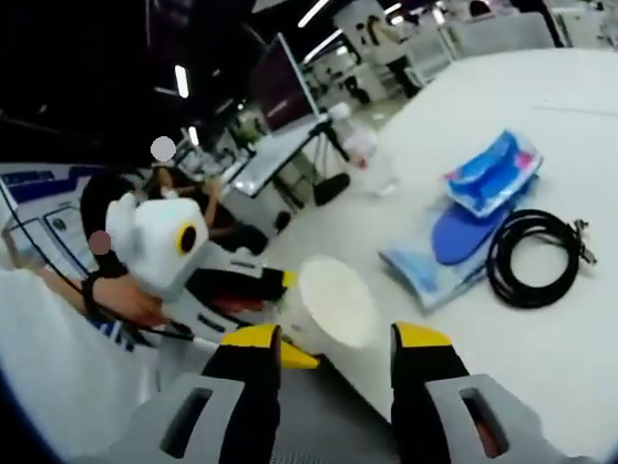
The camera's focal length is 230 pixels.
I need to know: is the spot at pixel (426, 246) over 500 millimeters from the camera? No.
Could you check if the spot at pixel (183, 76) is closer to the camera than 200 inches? Yes.
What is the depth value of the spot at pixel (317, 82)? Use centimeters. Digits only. 425.9
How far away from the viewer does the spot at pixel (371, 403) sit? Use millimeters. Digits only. 179
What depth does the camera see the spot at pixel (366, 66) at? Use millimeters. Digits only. 3275
